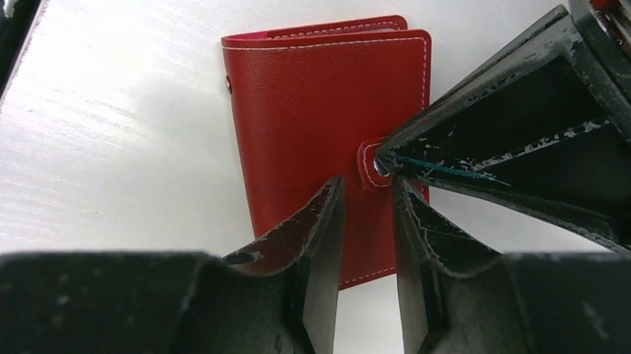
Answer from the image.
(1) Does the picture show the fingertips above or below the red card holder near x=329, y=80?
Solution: Below.
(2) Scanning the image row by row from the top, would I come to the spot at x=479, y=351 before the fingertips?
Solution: No.
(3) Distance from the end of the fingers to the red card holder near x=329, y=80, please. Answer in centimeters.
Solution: 4.1cm.
